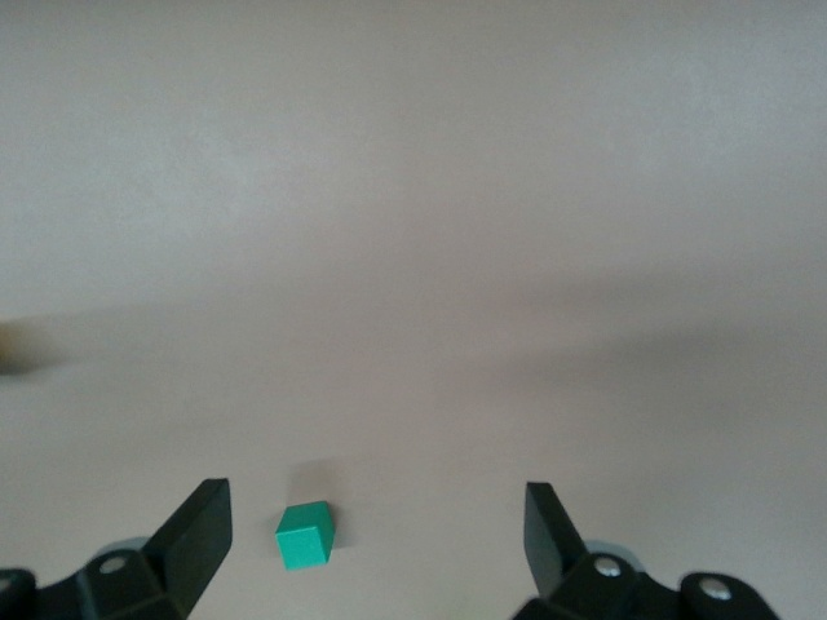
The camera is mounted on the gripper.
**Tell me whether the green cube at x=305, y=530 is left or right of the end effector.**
left

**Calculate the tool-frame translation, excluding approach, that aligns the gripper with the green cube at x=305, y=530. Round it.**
11 centimetres to the left, 22 centimetres down

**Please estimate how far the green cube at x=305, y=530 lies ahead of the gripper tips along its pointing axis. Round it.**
36 centimetres

